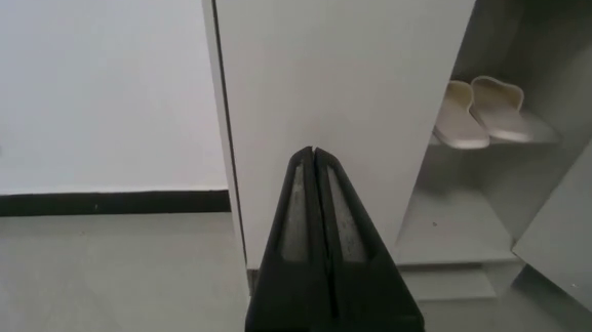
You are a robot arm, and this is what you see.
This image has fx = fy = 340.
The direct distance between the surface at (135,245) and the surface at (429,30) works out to 825 millimetres.
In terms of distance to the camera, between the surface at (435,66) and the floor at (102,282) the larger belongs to the floor at (102,282).
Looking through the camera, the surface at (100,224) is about 907 millimetres away.
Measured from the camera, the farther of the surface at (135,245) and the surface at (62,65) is the surface at (135,245).
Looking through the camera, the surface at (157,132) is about 791 millimetres away.
